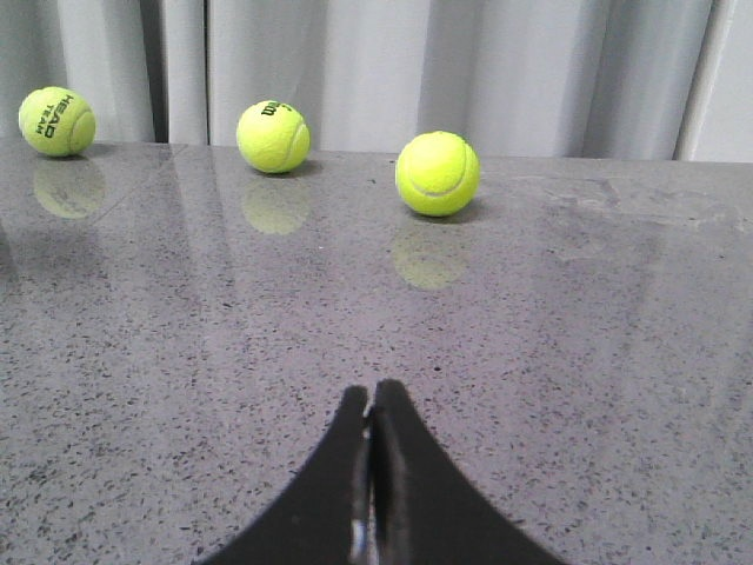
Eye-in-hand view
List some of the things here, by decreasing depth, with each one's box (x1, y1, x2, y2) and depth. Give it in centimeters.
- yellow-green tennis ball: [19, 86, 95, 157]; 55.0 cm
- yellow-green tennis ball: [236, 101, 311, 173]; 52.8 cm
- yellow-green tennis ball: [395, 131, 480, 217]; 43.7 cm

